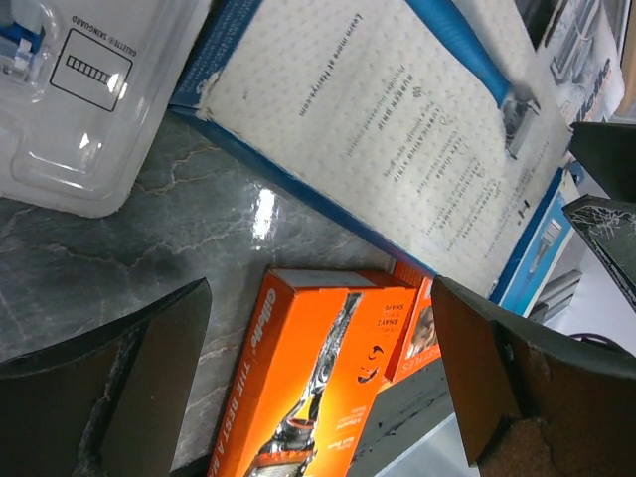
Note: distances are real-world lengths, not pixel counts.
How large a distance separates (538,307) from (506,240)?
0.426 meters

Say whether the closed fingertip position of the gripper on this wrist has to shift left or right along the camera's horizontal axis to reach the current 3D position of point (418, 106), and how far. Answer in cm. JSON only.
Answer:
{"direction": "right", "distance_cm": 3.6}

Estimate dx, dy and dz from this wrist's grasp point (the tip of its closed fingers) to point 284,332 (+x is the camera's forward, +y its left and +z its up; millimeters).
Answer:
(20, 15, -22)

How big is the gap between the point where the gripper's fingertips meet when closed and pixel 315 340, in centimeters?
4.8

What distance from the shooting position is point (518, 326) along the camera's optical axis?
0.311 ft

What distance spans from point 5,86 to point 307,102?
77 mm

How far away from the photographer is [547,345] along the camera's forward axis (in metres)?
0.082

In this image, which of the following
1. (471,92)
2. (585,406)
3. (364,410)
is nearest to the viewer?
(585,406)

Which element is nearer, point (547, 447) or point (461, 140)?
point (547, 447)

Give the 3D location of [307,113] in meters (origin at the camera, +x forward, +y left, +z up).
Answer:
(0.116, 0.005, 0.038)

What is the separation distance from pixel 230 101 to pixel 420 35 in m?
0.071

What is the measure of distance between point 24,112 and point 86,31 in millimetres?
27

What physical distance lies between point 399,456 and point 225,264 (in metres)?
0.338

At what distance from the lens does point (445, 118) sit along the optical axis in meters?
0.150

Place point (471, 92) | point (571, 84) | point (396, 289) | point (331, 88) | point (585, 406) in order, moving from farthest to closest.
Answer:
1. point (571, 84)
2. point (396, 289)
3. point (471, 92)
4. point (331, 88)
5. point (585, 406)

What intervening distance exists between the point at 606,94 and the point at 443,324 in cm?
33.8

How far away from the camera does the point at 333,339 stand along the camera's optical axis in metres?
0.198

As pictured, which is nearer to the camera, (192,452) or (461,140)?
(461,140)

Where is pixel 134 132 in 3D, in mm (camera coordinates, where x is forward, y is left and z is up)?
(121, 59, 34)

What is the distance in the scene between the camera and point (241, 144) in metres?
0.109

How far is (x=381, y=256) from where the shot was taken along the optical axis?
241mm

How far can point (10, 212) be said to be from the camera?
10.7 cm

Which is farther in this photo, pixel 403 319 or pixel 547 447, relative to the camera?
pixel 403 319

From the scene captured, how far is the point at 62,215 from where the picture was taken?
0.380ft

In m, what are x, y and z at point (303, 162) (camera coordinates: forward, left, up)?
(0.122, 0.006, 0.024)

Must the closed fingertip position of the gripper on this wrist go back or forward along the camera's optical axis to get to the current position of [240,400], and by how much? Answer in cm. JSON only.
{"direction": "forward", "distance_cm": 3.5}

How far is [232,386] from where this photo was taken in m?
0.195
